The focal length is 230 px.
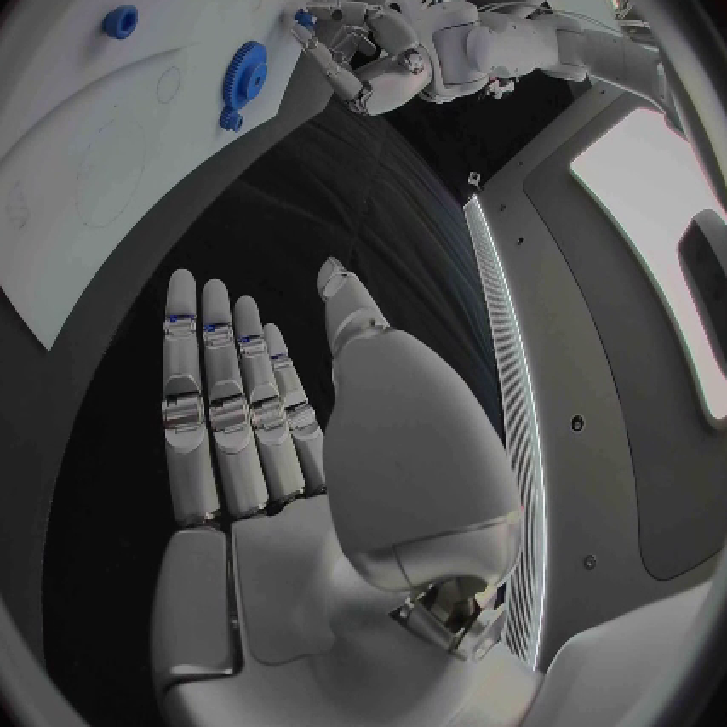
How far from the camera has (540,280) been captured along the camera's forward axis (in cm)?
158.3

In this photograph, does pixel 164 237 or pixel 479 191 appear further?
pixel 479 191

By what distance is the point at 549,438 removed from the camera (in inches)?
49.15

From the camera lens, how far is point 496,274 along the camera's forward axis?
2053 millimetres

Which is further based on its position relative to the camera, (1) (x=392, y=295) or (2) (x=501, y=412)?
(2) (x=501, y=412)

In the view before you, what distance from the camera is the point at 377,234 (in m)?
1.025

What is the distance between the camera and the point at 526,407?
57.45 inches

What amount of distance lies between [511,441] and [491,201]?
227.7 cm

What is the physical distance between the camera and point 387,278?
0.985m

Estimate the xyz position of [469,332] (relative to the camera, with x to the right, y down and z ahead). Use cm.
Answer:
(75.5, -17.1, 153.3)

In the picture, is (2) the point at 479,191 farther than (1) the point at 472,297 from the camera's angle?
Yes

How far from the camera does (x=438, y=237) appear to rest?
1.643 metres

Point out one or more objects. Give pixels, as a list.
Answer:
- blue gear [246, 75]

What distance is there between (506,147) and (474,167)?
49.3 cm

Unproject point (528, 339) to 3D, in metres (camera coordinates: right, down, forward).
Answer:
(1.350, -0.148, 1.592)

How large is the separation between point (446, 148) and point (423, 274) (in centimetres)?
200.0

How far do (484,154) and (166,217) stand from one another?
10.749 feet

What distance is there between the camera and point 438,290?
52.93 inches
